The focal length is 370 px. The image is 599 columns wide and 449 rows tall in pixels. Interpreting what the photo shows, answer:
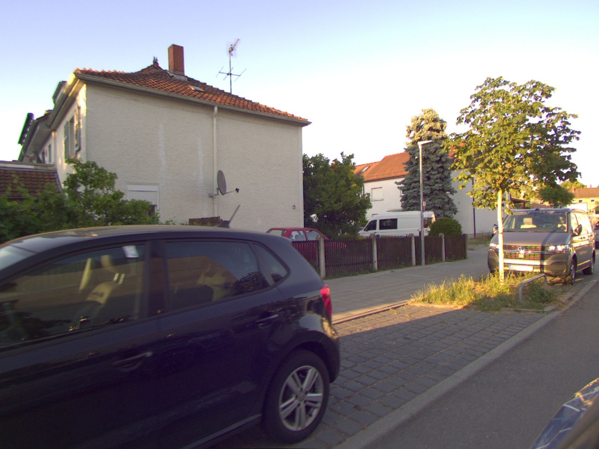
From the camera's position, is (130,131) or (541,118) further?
(130,131)

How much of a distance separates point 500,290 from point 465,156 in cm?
280

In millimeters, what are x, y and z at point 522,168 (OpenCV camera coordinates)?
(4386, -1075, 7621)

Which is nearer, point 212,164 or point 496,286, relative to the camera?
point 496,286

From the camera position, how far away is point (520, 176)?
7898 millimetres

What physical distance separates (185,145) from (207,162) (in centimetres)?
96

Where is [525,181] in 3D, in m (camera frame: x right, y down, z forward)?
(4.78, -0.88, 8.19)

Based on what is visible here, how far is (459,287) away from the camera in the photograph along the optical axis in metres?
8.29

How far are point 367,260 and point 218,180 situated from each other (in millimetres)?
5492

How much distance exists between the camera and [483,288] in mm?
8235

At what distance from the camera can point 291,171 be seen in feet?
51.1

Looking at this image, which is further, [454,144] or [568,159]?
[568,159]

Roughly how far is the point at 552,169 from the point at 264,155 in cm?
972

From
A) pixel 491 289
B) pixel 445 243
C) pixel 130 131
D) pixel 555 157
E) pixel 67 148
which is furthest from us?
pixel 445 243

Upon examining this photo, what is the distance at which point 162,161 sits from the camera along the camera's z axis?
11935mm

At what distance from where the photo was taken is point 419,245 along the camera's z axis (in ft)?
48.0

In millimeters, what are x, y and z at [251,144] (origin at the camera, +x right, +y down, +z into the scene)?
(-1853, -2955, 14211)

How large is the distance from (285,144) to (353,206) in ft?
14.3

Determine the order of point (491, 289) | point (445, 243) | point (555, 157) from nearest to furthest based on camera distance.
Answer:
point (555, 157), point (491, 289), point (445, 243)

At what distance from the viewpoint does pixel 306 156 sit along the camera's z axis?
18.9m

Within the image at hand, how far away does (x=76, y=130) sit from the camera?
11.2m

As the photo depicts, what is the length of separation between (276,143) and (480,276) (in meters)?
8.73

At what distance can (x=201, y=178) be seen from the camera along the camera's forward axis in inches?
505
